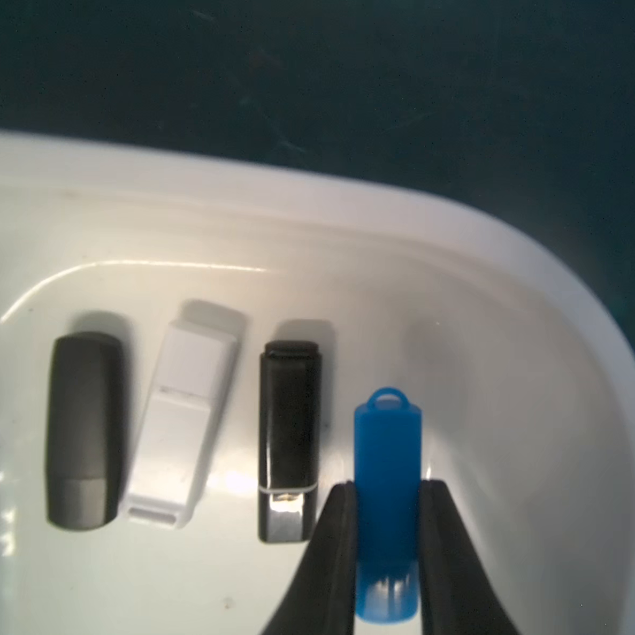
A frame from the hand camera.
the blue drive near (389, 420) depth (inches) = 3
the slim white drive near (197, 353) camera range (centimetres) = 10
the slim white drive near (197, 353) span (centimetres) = 6
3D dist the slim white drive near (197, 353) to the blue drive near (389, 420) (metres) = 0.06
